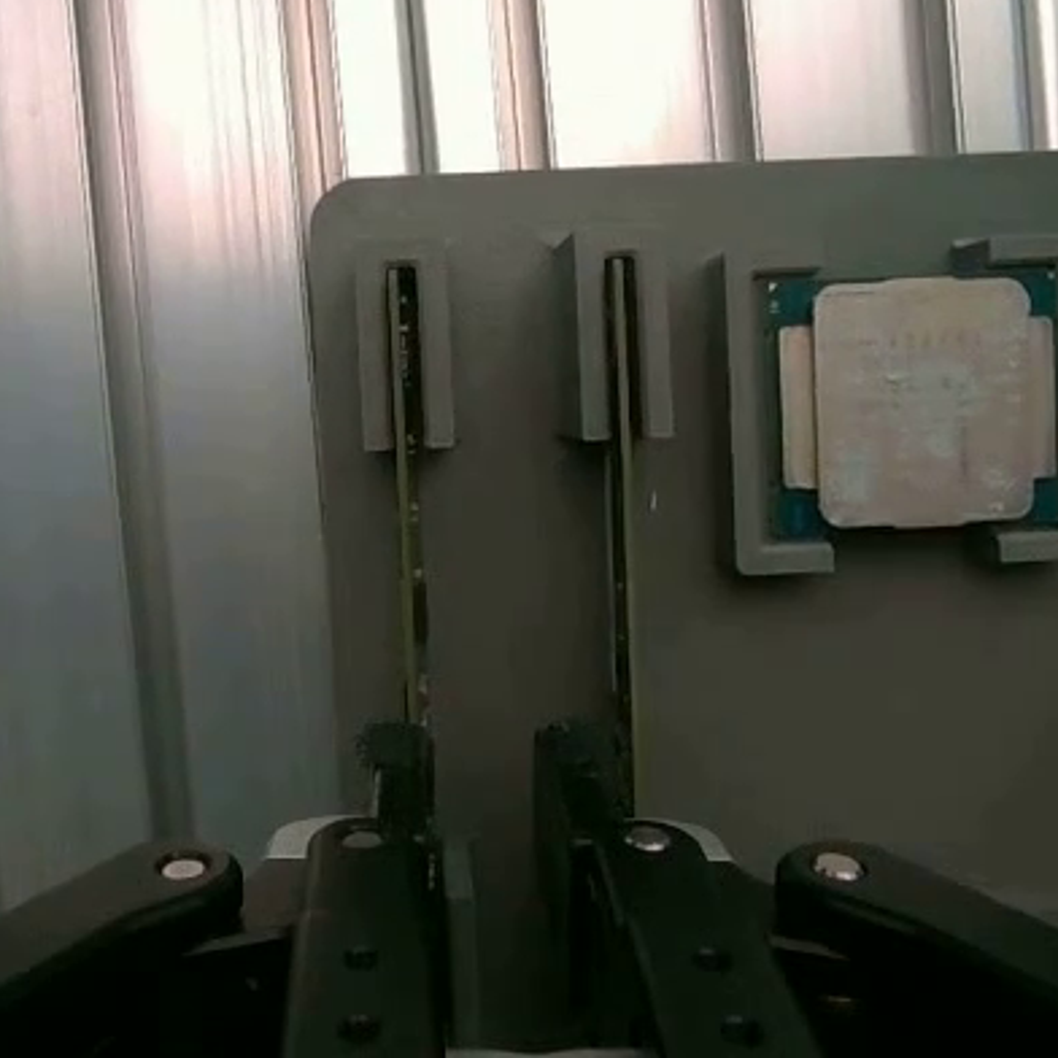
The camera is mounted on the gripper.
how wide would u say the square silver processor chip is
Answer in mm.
39
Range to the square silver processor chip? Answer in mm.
184
